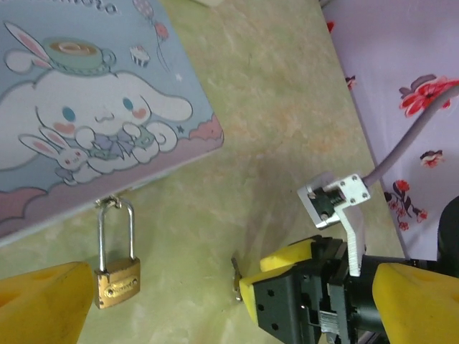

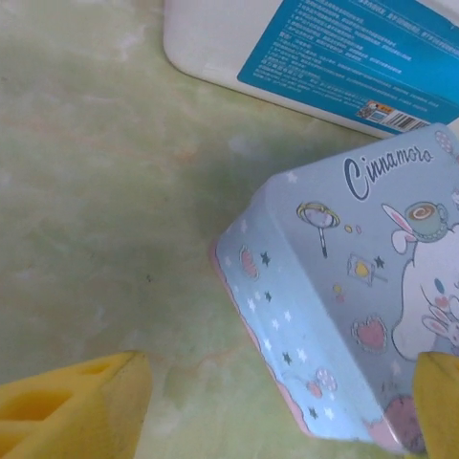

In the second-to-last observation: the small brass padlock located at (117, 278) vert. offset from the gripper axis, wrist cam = down 0.079 metres
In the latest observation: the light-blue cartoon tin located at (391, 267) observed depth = 0.176 metres
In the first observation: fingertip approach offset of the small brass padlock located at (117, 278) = 0.057 metres
